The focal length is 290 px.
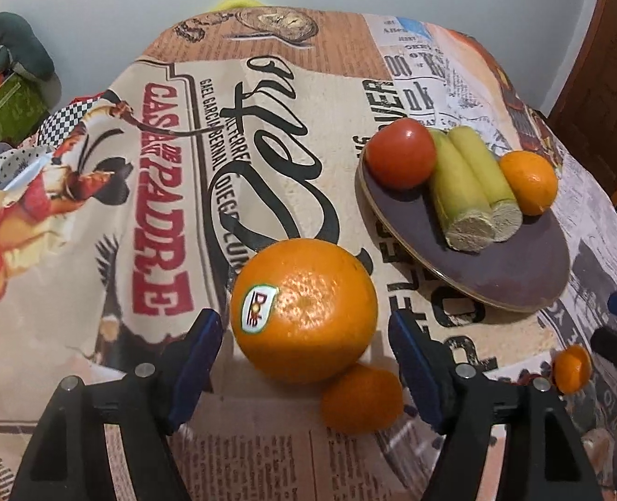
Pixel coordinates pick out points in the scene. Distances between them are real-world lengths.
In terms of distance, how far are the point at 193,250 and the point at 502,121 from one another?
371mm

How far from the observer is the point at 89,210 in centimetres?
14.8

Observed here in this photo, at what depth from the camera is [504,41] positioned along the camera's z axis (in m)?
0.953

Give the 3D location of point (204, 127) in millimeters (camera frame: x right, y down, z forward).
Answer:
(-94, -110, 227)

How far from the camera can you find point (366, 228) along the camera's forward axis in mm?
180

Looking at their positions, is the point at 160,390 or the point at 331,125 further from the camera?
the point at 331,125

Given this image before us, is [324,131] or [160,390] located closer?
[160,390]

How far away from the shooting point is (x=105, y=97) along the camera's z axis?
0.601 feet

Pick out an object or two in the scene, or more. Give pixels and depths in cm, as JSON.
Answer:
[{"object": "small mandarin", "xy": [363, 396], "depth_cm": 10.3}, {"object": "sticker", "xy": [258, 308], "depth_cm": 10.5}]

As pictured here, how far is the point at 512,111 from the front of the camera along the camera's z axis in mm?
288

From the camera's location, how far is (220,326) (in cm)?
10.9

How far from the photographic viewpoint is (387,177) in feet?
0.577

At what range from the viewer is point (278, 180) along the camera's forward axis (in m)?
0.197

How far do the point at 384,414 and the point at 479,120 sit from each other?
32.7cm

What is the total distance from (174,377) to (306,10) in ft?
1.760

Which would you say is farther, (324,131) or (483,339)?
(324,131)

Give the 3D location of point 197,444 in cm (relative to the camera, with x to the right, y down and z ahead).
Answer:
(-5.3, 9.3, 10.6)

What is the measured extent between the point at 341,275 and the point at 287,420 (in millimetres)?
78
